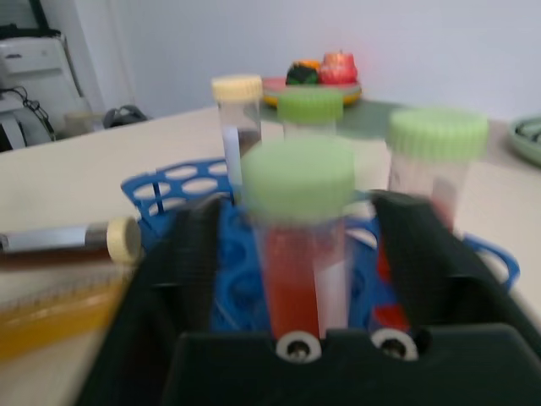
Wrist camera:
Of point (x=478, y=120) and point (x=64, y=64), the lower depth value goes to point (x=478, y=120).
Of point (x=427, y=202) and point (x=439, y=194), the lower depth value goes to point (x=427, y=202).
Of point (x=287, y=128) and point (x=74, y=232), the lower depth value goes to point (x=287, y=128).
